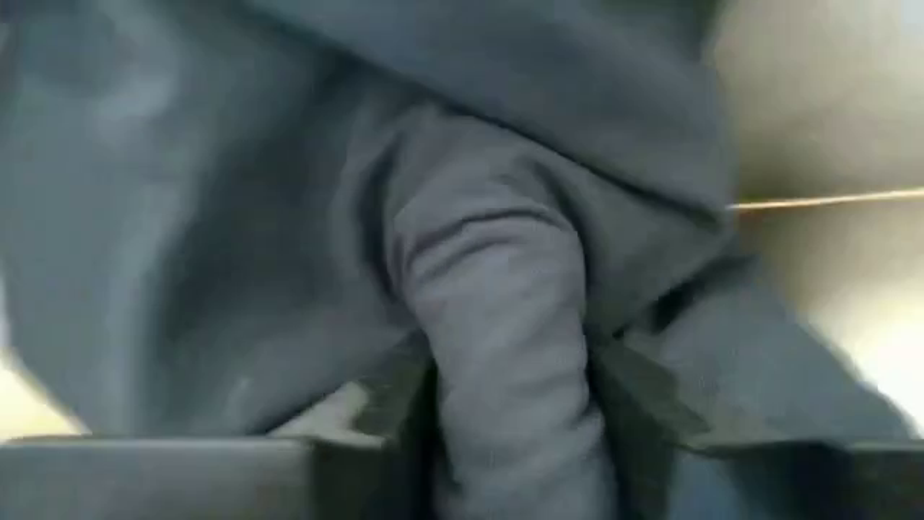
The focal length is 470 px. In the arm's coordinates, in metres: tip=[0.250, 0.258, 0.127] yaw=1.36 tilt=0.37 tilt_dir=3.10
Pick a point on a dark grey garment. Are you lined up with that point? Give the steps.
Dark grey garment: at (498, 392)
Spot straight below the gripper: (508, 346)
Error right in the picture: about -0.003 m
Error up in the picture: about -0.002 m
Picture right, in the arm's axes = (cos(yaw), sin(yaw)) = (cos(1.36), sin(1.36)) = (0.209, 0.978)
Picture up, in the arm's axes = (-sin(yaw), cos(yaw)) = (-0.978, 0.209)
Move = error right * picture right + error up * picture up = -0.003 * (0.209, 0.978) + (-0.002) * (-0.978, 0.209) = (0.001, -0.003) m
Target = tip + move = (0.250, 0.258) + (0.001, -0.003) = (0.251, 0.255) m
Distance to move = sqrt(0.001^2 + (-0.003)^2) = 0.003 m
Lined up (within 0.02 m)? 0.003 < 0.02, so yes
